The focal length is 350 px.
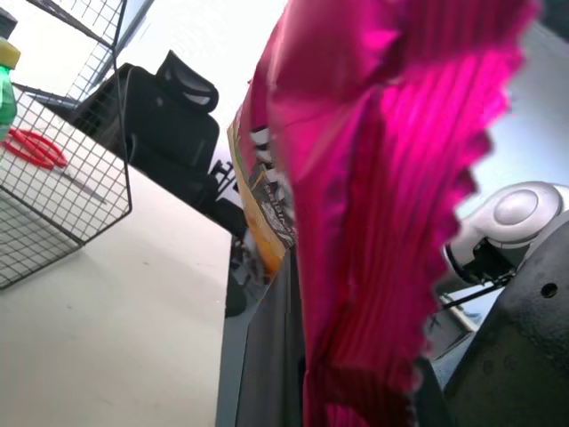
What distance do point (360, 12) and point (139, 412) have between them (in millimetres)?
317

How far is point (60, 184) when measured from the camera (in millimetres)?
486

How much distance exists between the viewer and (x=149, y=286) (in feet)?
1.42

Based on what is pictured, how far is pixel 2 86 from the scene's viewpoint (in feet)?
0.96

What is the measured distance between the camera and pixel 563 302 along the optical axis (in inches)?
8.26

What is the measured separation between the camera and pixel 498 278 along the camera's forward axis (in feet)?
1.04

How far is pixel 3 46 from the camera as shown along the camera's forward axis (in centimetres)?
28.3

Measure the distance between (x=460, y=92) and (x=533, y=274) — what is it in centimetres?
24.9

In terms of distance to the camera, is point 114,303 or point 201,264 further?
point 201,264

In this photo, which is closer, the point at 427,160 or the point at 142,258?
the point at 427,160

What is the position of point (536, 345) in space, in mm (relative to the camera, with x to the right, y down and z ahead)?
(154, 79, 210)

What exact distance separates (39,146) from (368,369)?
60.8 cm

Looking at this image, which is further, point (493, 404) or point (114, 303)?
point (114, 303)

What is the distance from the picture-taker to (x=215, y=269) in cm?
59.9

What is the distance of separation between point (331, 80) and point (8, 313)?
1.067ft

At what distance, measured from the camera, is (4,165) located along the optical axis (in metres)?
0.43

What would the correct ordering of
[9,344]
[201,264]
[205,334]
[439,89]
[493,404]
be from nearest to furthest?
1. [439,89]
2. [493,404]
3. [9,344]
4. [205,334]
5. [201,264]

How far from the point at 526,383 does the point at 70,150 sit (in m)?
0.69

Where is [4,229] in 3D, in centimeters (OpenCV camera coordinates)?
(-27.7, 1.4, 34.2)

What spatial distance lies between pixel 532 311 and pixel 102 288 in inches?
15.14

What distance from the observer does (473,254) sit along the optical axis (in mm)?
320

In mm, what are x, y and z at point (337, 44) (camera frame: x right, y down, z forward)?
(9, -30, 61)

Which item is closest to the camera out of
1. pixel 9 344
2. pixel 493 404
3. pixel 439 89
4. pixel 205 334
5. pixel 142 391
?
pixel 439 89
